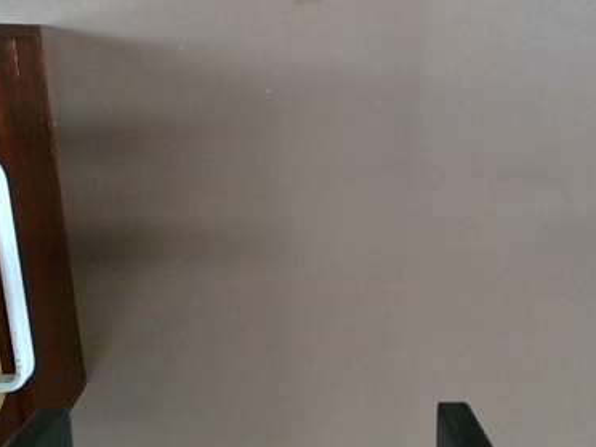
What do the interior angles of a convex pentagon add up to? The interior angles of a convex pentagon add up to 540 degrees.
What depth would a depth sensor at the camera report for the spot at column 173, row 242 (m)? 0.577 m
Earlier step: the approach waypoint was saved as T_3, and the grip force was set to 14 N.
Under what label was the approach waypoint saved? The approach waypoint was saved as T_3.
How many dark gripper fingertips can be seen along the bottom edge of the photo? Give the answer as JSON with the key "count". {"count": 2}
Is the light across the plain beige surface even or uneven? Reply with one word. Uneven
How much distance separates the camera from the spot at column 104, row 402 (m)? 0.635 m
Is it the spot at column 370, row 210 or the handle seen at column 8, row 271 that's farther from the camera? the spot at column 370, row 210
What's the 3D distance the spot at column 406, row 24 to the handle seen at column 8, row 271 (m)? 0.358 m
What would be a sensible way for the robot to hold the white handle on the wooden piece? Close the fingers around the straight middle part of the bar and pull gently and steadily.
